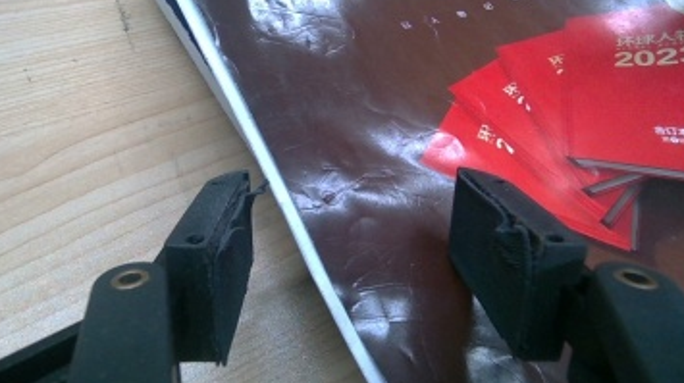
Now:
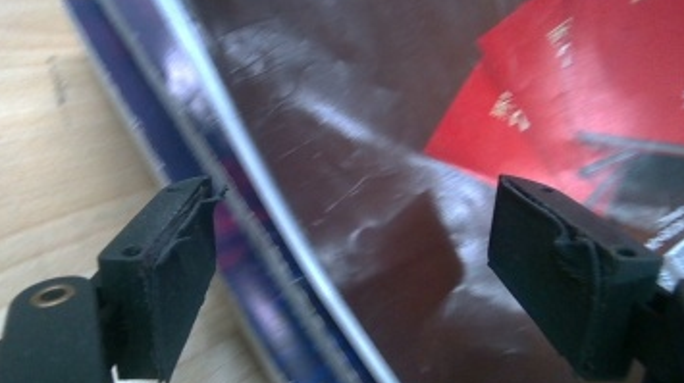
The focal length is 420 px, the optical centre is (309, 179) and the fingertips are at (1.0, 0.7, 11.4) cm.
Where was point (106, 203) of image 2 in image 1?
[167, 112]
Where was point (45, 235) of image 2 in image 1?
[119, 137]
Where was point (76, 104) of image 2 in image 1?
[137, 32]
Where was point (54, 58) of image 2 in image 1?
out of view
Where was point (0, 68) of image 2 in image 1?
[75, 3]
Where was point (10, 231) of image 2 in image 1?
[92, 134]
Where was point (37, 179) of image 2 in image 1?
[110, 93]
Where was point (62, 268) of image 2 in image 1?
[133, 166]
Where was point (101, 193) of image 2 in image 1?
[162, 104]
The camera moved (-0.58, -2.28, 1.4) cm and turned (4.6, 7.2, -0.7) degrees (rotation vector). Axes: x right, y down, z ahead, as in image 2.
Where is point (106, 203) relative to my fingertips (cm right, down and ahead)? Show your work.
Match in image 1: (167, 112)
Lens distortion: small
Corrected for the turn = (167, 112) rotated by (-4.6, -7.2, 0.7) degrees = (108, 142)
Disparity in y = 142 − 203 = -61 px
Pixels from centre = 142 − 179 = -37 px
Depth = (focal length × move down − pixels from centre × move ahead) / disparity = (420 × (-2.28) − (-37) × 1.4) / (-61) = (-957.6 − (-51.8)) / (-61) = -905.8 / (-61) = 14.8 cm
Right of the camera = (x − centre x) × depth / focal length = (106 − 309) × 14.8 / 420 = -7.2 cm
Down from the camera = (y − centre y) × depth / focal length = (203 − 179) × 14.8 / 420 = 0.8 cm
From the fingertips = (right, down, depth) − fingertips = (-7.2, 0.8, 14.8) − (1.0, 0.7, 11.4) = (-8.2, 0.1, 3.4) cm
Is that point where the fingertips would close? no
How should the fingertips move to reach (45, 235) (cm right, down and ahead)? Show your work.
Match in image 1: (119, 137)
Lens distortion: small
Corrected for the turn = (119, 137) rotated by (-4.6, -7.2, 0.7) degrees = (53, 166)
Disparity in y = 166 − 235 = -69 px
Pixels from centre = 166 − 179 = -13 px
Depth = (focal length × move down − pixels from centre × move ahead) / disparity = (420 × (-2.28) − (-13) × 1.4) / (-69) = (-957.6 − (-18.2)) / (-69) = -939.4 / (-69) = 13.6 cm
Right of the camera = (x − centre x) × depth / focal length = (45 − 309) × 13.6 / 420 = -8.5 cm
Down from the camera = (y − centre y) × depth / focal length = (235 − 179) × 13.6 / 420 = 1.8 cm
From the fingertips = (right, down, depth) − fingertips = (-8.5, 1.8, 13.6) − (1.0, 0.7, 11.4) = (-9.5, 1.1, 2.2) cm
Is that point where the fingertips would close? no
